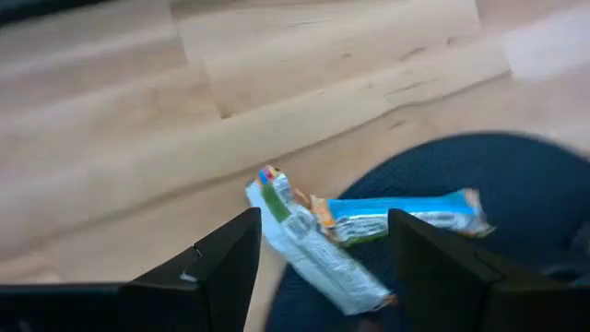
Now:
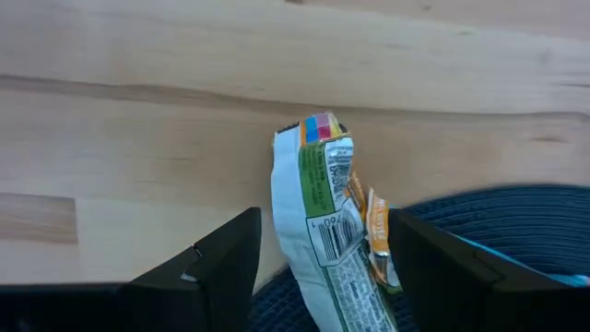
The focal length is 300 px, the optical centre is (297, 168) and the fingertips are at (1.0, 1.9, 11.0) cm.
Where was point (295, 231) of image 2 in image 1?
[277, 234]
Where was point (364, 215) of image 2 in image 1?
[312, 210]
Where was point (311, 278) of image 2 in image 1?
[297, 257]
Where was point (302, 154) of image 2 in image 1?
[263, 192]
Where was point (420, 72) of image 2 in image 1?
[307, 122]
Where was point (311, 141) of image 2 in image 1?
[264, 184]
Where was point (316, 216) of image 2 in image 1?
[283, 221]
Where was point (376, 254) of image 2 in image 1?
[327, 228]
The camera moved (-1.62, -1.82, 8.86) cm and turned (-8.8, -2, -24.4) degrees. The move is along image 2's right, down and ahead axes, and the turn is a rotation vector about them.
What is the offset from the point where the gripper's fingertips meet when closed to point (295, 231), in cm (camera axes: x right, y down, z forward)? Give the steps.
Match in image 1: (277, 234)
Lens distortion: small
Corrected for the turn = (277, 234) rotated by (8.8, 2, 24.4) degrees = (272, 177)
Shift in y = 177 - 231 = -54 px
Pixels from centre = 177 - 168 = 9 px
Depth = (focal length * move down - pixels from centre * move ahead) / shift = (300 * (-1.82) - 9 * 8.86) / (-54) = (-546 - 79.74) / (-54) = -625.74 / (-54) = 11.6 cm
Right of the camera = (x - centre x) * depth / focal length = (295 - 297) * 11.6 / 300 = -0.1 cm
Down from the camera = (y - centre y) * depth / focal length = (231 - 168) * 11.6 / 300 = 2.4 cm
Offset = (right, down, depth) - fingertips = (-0.1, 2.4, 11.6) - (1.0, 1.9, 11.0) = (-1.1, 0.5, 0.6) cm
Between the fingers? yes
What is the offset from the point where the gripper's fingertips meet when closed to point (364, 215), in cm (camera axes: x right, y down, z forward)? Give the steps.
Match in image 1: (312, 210)
Lens distortion: small
Corrected for the turn = (312, 210) rotated by (8.8, 2, 24.4) degrees = (313, 170)
Shift in x = 313 - 364 = -51 px
Pixels from centre = 313 - 297 = 16 px
Depth = (focal length * move right - pixels from centre * move ahead) / shift = (300 * (-1.62) - 16 * 8.86) / (-51) = (-486 - 141.76) / (-51) = -627.76 / (-51) = 12.3 cm
Right of the camera = (x - centre x) * depth / focal length = (364 - 297) * 12.3 / 300 = 2.7 cm
Down from the camera = (y - centre y) * depth / focal length = (215 - 168) * 12.3 / 300 = 1.9 cm
Offset = (right, down, depth) - fingertips = (2.7, 1.9, 12.3) - (1.0, 1.9, 11.0) = (1.7, 0.0, 1.3) cm
Between the fingers? maybe
